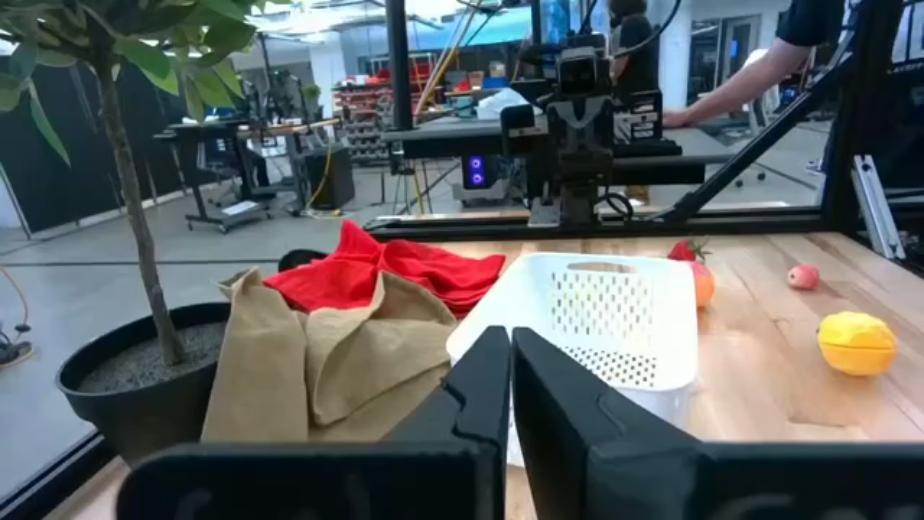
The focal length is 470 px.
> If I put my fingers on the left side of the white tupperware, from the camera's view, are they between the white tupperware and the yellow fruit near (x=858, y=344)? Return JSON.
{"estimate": "no"}
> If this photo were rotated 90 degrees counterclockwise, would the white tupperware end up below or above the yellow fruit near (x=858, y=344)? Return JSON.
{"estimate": "below"}
